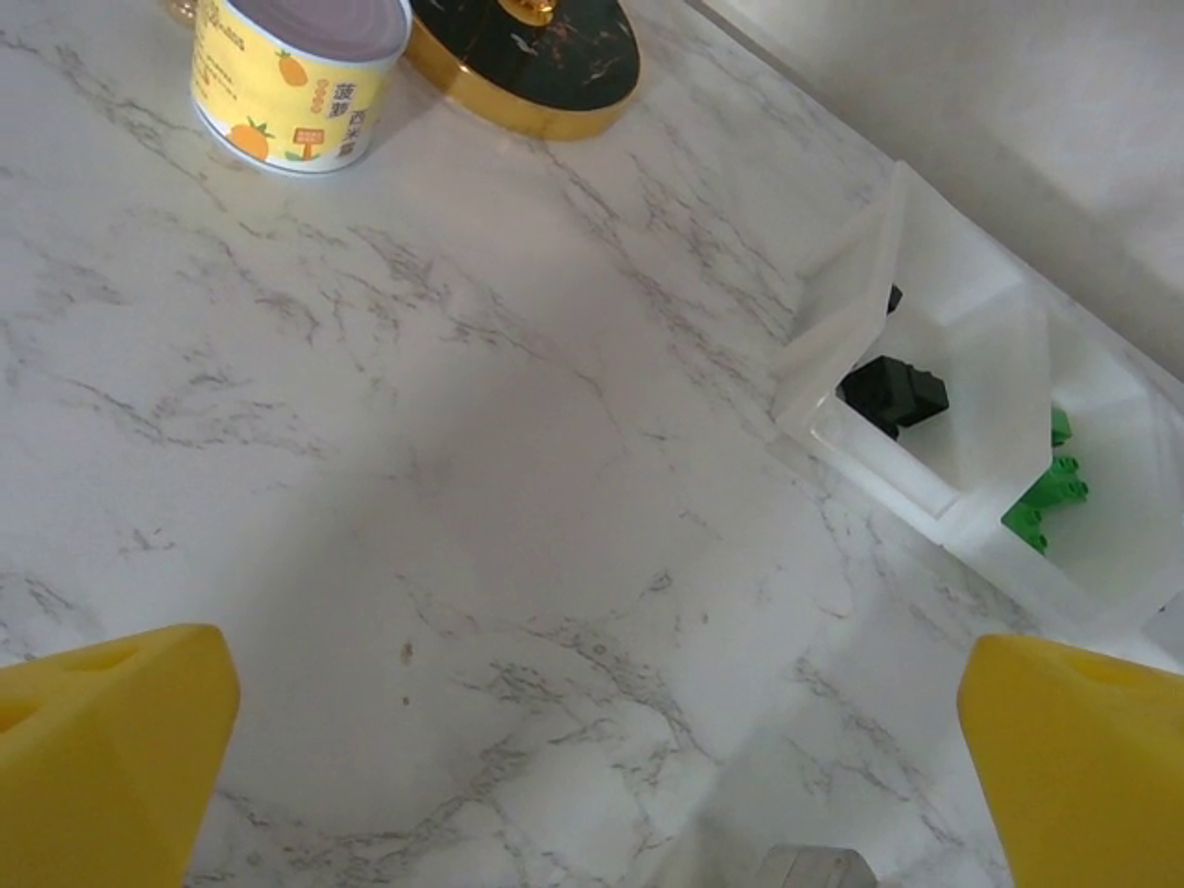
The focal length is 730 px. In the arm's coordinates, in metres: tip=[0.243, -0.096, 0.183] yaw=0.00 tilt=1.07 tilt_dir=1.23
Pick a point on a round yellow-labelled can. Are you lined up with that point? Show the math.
Round yellow-labelled can: at (296, 65)
Going straight down, the gripper lands at: (315, 734)
Error right in the image ≈ -0.057 m
Error up in the image ≈ 0.217 m
Image right, in the arm's axes = (cos(yaw), sin(yaw)) = (cos(0.00), sin(0.00)) = (1.000, 0.000)
Image up, in the arm's axes = (-sin(yaw), cos(yaw)) = (0.000, 1.000)
Move = error right × image right + error up × image up = -0.057 × (1.000, 0.000) + 0.217 × (0.000, 1.000) = (-0.057, 0.217) m
New position = tip + move = (0.243, -0.096) + (-0.057, 0.217) = (0.186, 0.121) m
Length of the move = √((-0.057)² + 0.217²) = 0.224 m
Lined up (within 0.02 m)? 0.224 ≥ 0.02, so no
